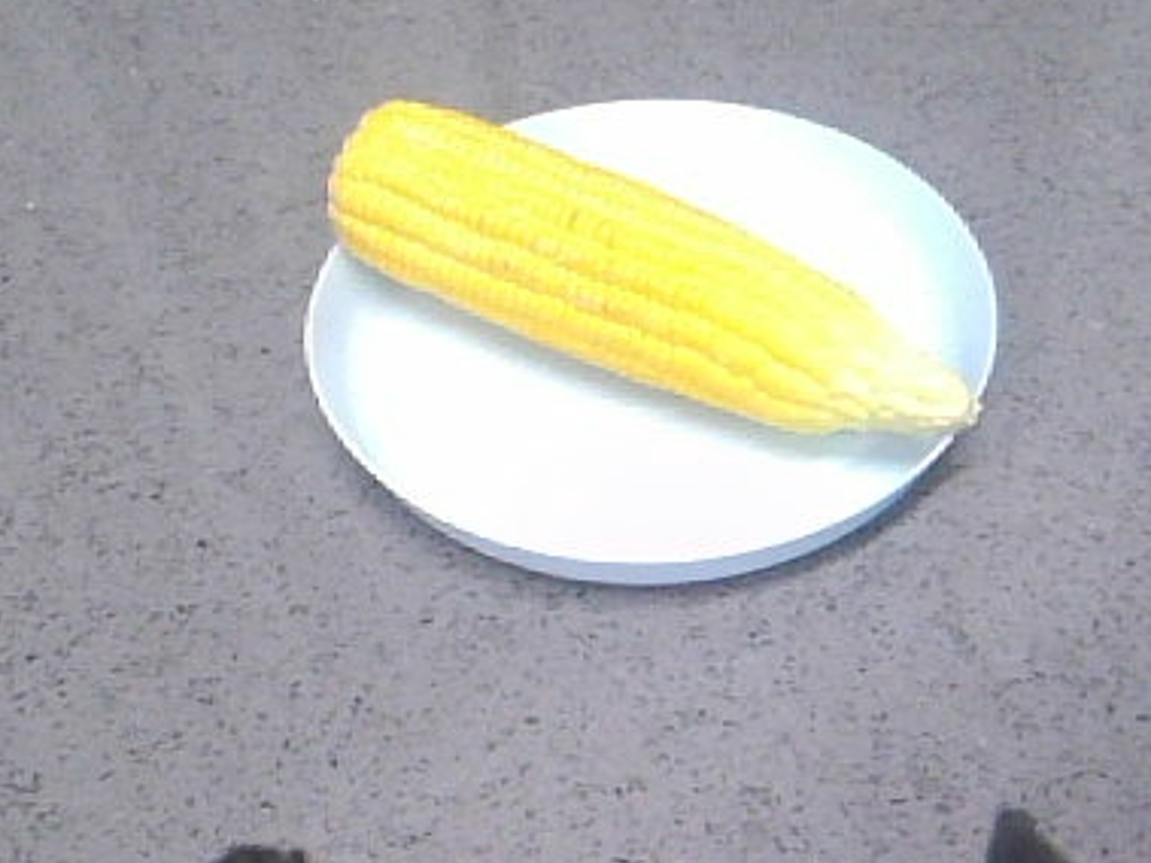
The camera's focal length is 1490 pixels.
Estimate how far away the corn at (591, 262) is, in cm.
38.9
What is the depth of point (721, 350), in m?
0.362
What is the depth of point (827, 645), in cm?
34.9
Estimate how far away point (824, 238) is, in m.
0.432
